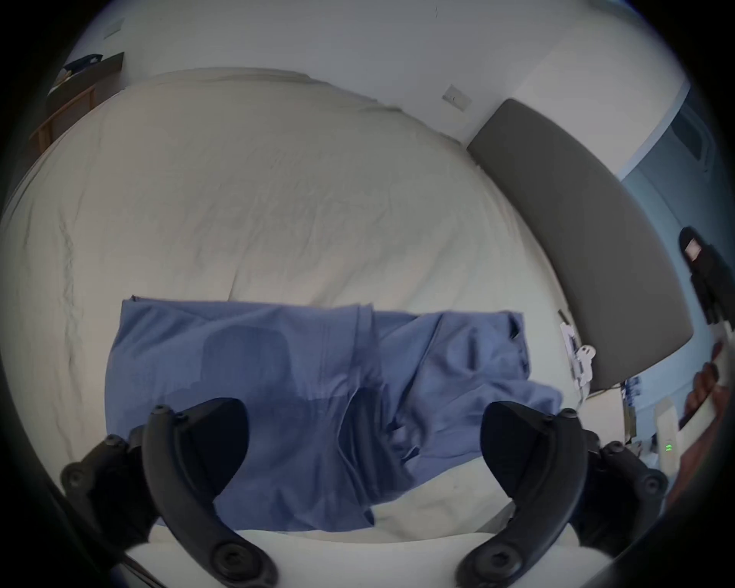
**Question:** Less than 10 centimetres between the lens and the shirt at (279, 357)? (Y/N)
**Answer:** N.

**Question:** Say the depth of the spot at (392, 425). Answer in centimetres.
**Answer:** 15.8 centimetres.

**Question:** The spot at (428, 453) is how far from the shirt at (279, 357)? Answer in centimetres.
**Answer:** 14.6 centimetres.

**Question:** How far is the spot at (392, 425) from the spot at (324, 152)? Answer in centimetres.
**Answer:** 40.6 centimetres.

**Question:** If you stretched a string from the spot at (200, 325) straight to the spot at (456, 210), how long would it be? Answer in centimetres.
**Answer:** 49.6 centimetres.

